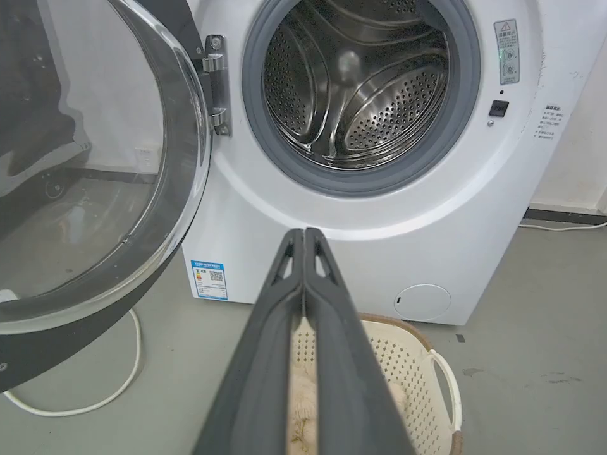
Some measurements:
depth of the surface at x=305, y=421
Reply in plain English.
Depth: 436 mm.
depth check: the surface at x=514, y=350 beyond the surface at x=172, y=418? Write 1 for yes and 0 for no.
1
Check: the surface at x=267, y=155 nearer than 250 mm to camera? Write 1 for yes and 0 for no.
0
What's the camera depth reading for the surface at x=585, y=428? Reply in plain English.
524 mm, roughly.
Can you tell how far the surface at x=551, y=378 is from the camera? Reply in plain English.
Estimated at 603 mm.
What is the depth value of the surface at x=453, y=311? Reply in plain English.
648 mm, roughly.
